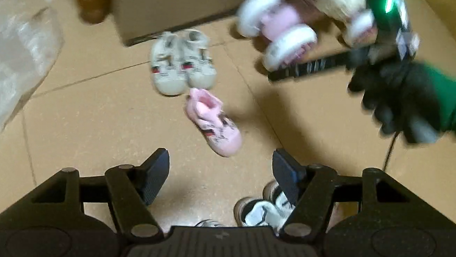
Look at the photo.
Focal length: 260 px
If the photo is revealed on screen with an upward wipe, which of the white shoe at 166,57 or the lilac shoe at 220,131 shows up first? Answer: the lilac shoe
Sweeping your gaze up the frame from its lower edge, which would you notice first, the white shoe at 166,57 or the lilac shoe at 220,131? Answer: the lilac shoe
